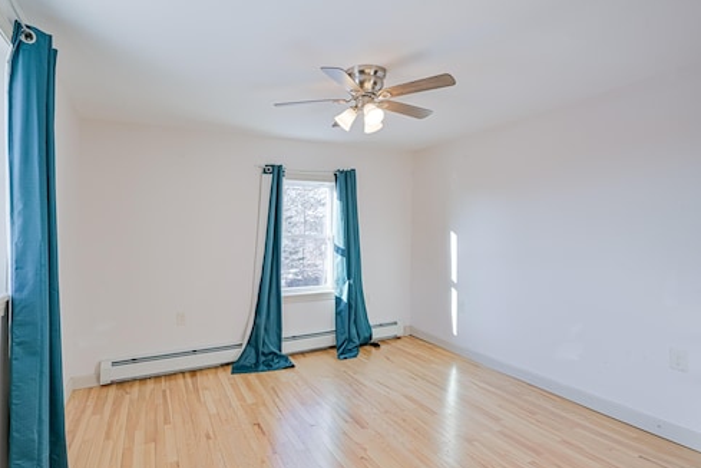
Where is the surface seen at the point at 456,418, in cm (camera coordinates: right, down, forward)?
(73, 129, 282)

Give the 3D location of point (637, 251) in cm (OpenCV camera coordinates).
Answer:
(193, 12, 280)

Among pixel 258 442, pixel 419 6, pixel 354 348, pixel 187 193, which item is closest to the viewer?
pixel 419 6

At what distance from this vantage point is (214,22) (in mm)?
1766

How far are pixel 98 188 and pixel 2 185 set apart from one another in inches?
71.4

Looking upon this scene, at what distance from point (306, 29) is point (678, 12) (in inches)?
65.7

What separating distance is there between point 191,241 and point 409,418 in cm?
242

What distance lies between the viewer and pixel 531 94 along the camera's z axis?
284cm

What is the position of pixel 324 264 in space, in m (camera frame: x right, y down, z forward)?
(-0.31, 0.35, 4.47)

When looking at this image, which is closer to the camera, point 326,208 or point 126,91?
point 126,91

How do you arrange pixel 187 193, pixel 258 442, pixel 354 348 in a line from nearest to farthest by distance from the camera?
pixel 258 442 → pixel 187 193 → pixel 354 348

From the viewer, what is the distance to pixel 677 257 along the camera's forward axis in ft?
8.60

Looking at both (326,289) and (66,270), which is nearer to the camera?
(66,270)

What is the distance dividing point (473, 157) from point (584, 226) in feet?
4.20

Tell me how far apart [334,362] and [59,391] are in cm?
255

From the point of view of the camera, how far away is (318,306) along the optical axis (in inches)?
170

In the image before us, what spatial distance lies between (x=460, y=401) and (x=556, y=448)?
0.73 m

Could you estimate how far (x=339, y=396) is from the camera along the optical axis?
313 cm

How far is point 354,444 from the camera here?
2.44 m

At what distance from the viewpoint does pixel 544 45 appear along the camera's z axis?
2.09 meters

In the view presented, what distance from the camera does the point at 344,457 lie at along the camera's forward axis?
2300 millimetres

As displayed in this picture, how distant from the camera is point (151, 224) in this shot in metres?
3.43

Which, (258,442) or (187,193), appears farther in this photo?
(187,193)
